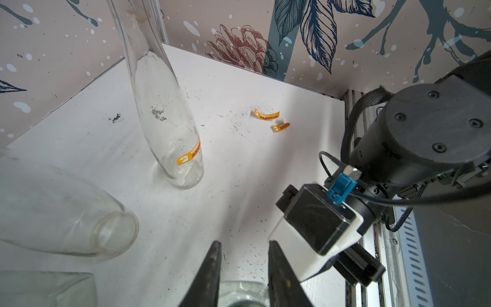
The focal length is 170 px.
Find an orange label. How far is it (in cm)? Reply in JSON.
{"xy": [188, 154], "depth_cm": 26.2}
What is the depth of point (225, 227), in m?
0.319
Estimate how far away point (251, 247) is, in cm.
30.6
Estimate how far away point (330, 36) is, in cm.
48.6
